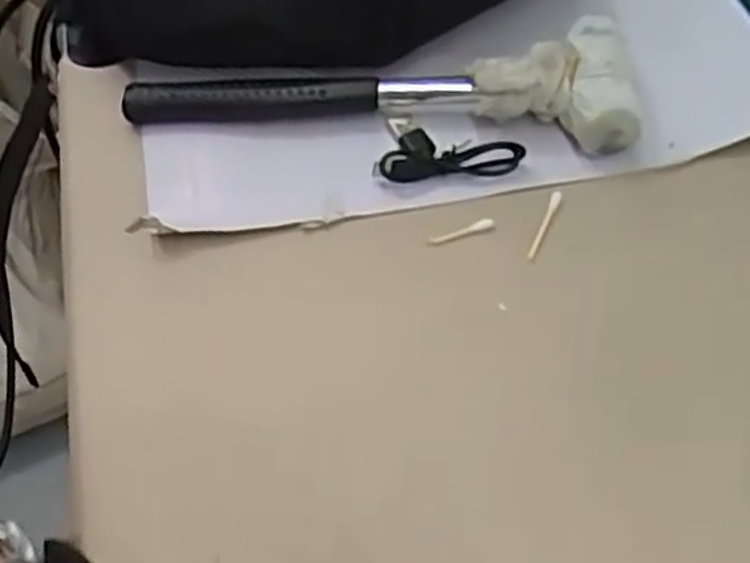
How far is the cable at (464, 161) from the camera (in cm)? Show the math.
Endpoints: (376, 163), (526, 152)
Physical span ≈ 7.1 cm
Span in pixels = √((526 - 376)² + (163 - 152)²) = 150 px
Focal length ≈ 820 px
Depth = focal length · physical span / span in pixels = 820 · 7.1 / 150 = 38.8 cm
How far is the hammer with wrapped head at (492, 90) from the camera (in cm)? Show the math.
Endpoints: (130, 123), (626, 53)
Physical span ≈ 24.7 cm
Span in pixels = √((626 - 130)² + (123 - 53)²) = 501 px
Depth = focal length · physical span / span in pixels = 820 · 24.7 / 501 = 40.4 cm
